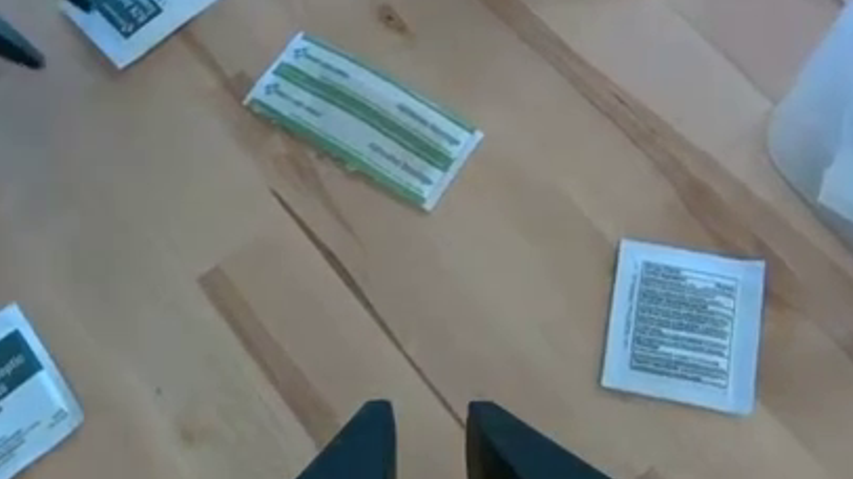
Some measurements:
Report the depth value at the greenish strip at pixel <337, 95>.
Somewhere near 272 mm.
Could you tell me the width of the square packet at pixel <683, 332>?
Roughly 52 mm.
Tell me the distance from the viewpoint to the square packet at pixel <683, 332>.
Roughly 241 mm from the viewpoint.
